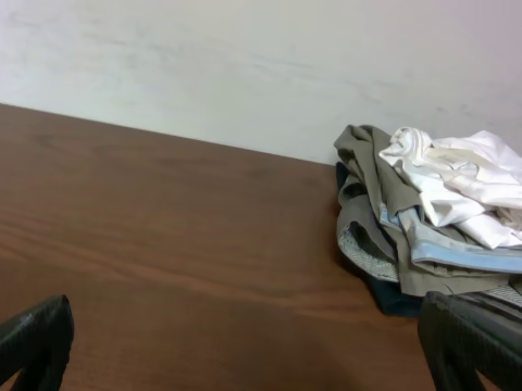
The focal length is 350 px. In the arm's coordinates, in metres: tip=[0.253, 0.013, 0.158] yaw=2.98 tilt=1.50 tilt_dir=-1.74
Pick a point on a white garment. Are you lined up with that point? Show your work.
White garment: pixel (496, 196)
Spot straight below the gripper: below the picture
Offset right in the picture: about 0.241 m
Offset up in the picture: about 0.220 m
Picture right, in the arm's axes = (cos(yaw), sin(yaw)) = (cos(2.98), sin(2.98)) = (-0.987, 0.161)
Picture up, in the arm's axes = (-sin(yaw), cos(yaw)) = (-0.161, -0.987)
Move = offset right * picture right + offset up * picture up = 0.241 * (-0.987, 0.161) + 0.220 * (-0.161, -0.987) = (-0.273, -0.178) m
Target = tip + move = (0.253, 0.013) + (-0.273, -0.178) = (-0.020, -0.165) m
Distance to move = sqrt((-0.273)^2 + (-0.178)^2) = 0.326 m
Lined up (within 0.02 m)? 0.326 >= 0.02, so no
